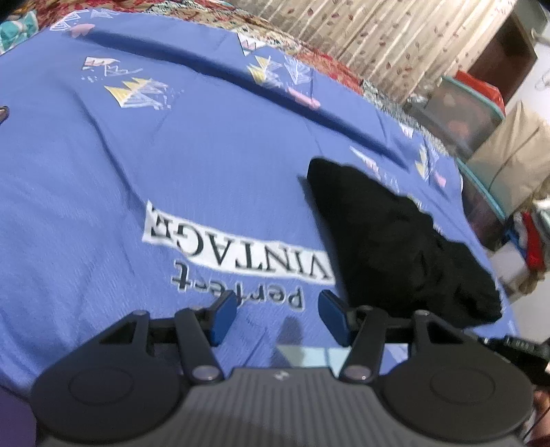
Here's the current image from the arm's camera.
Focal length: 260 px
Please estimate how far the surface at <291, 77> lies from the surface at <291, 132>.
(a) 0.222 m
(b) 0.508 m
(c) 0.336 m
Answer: a
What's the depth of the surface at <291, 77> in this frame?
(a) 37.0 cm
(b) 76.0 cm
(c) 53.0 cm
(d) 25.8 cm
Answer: c
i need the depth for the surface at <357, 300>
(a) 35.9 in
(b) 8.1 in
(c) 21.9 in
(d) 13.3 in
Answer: b
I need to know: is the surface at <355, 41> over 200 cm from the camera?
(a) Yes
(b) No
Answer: b
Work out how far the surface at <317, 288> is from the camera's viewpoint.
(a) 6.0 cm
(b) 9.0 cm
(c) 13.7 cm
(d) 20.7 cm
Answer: d
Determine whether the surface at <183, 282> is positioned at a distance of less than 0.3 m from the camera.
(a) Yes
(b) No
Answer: a
